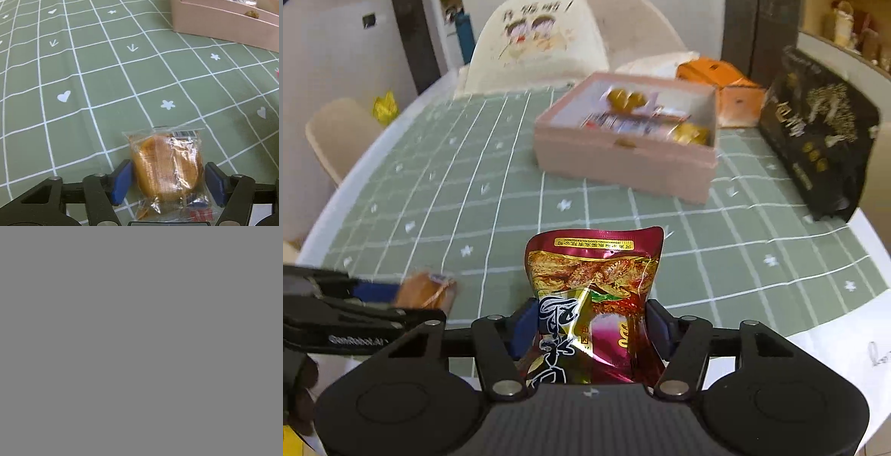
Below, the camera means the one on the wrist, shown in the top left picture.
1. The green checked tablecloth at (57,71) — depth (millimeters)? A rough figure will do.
221 mm
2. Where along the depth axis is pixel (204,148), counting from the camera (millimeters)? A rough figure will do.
178 mm
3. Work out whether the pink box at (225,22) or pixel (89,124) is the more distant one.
The pink box at (225,22)
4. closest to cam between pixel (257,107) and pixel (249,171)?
Pixel (249,171)
